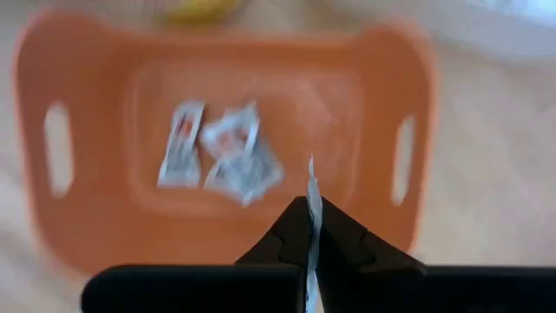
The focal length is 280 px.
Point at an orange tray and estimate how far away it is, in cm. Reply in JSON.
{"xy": [87, 216], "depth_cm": 17.6}
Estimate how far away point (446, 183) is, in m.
0.223
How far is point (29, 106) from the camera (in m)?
0.138
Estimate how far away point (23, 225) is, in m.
0.228
